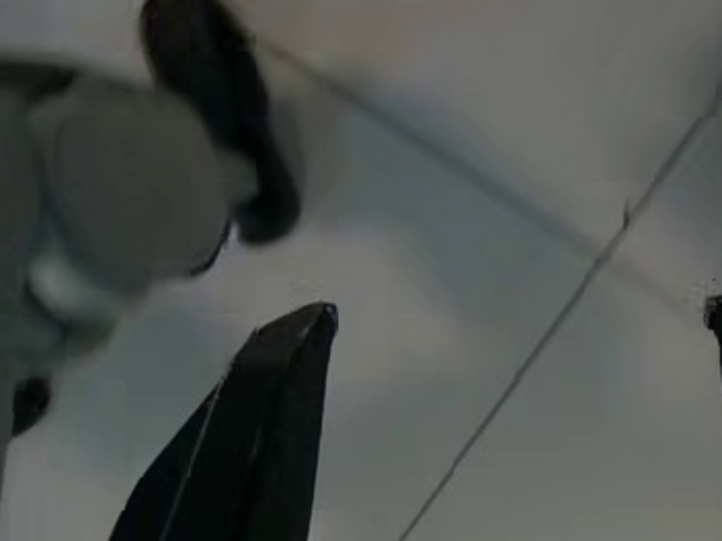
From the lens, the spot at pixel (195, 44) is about 56.4cm away.
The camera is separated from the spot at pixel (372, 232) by 62.7cm.
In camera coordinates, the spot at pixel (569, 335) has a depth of 66.3cm.
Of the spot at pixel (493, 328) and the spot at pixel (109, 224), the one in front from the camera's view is the spot at pixel (109, 224).
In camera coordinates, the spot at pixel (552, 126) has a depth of 59.3cm.
